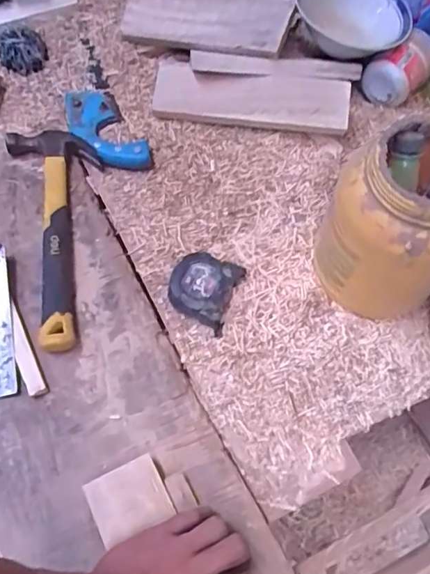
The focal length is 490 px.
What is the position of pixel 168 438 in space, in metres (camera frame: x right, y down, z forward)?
(-0.052, 0.167, 0.540)

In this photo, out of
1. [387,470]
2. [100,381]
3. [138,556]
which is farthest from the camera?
[387,470]

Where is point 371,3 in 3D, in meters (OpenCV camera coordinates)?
(0.229, -0.412, 0.734)

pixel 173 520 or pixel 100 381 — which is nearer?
pixel 173 520

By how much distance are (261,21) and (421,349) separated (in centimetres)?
48.4

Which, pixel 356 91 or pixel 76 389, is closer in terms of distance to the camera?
pixel 76 389

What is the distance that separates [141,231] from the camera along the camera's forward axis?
0.679 metres

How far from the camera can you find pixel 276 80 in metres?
0.714

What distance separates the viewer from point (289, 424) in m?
0.581

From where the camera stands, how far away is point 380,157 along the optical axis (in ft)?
1.543

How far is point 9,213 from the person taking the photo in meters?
0.659

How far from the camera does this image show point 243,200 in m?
0.691

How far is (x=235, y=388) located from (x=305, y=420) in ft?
0.298

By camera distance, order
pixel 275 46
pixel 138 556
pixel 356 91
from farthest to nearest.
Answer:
1. pixel 356 91
2. pixel 275 46
3. pixel 138 556

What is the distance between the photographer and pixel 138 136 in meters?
0.738

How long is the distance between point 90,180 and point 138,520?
1.508 feet

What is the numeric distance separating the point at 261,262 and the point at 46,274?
0.886 feet

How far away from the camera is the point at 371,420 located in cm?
59.3

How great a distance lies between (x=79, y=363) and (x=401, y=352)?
39.1cm

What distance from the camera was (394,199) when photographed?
461mm

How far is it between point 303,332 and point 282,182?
0.703 feet

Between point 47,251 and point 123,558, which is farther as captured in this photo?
point 47,251

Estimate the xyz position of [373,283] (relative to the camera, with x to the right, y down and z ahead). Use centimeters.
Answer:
(17.5, -0.3, 54.5)
